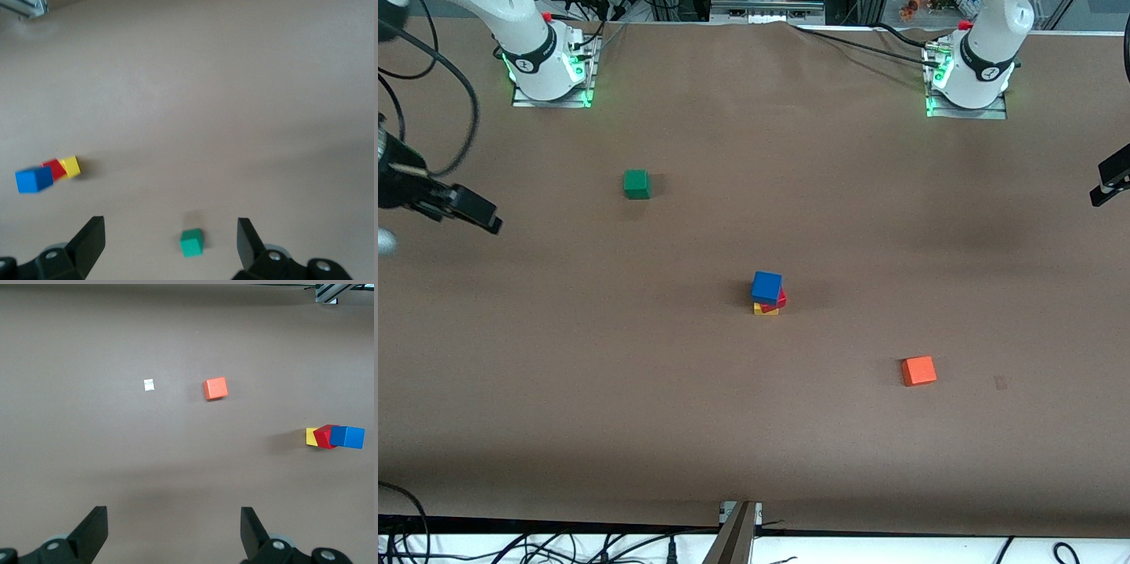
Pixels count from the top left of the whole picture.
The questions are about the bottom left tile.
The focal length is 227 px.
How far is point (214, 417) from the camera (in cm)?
63.7
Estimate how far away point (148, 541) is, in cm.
62.8
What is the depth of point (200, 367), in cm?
62.5
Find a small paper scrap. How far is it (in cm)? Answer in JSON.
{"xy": [149, 385], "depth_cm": 61.0}
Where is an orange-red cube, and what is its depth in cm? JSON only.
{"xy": [215, 388], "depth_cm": 57.9}
